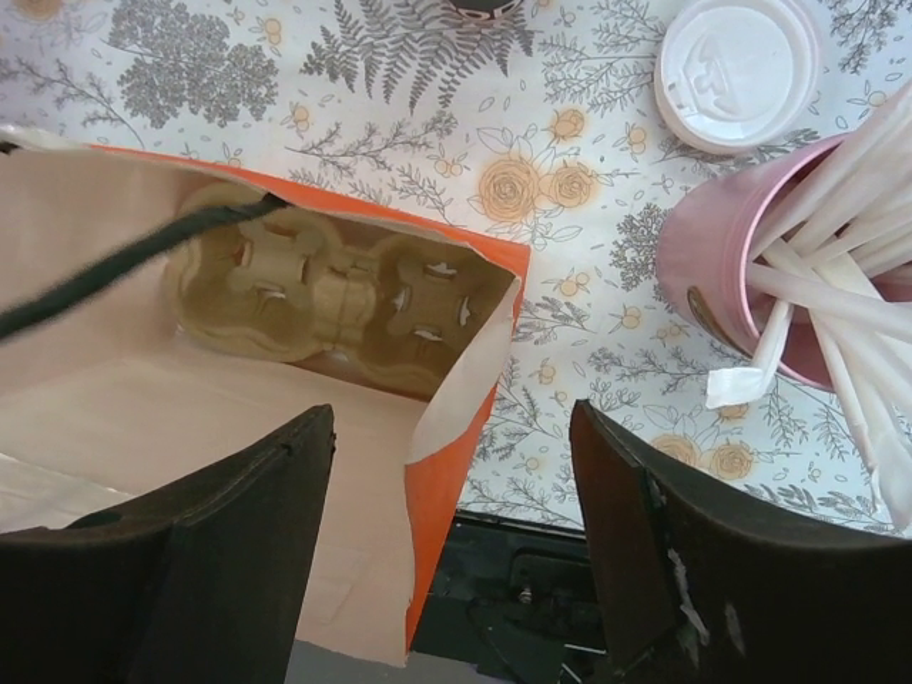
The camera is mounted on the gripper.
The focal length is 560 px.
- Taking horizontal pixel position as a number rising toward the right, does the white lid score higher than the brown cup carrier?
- Yes.
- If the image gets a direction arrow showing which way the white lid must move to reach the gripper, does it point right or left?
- Left.
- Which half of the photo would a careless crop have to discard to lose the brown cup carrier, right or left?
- Left.
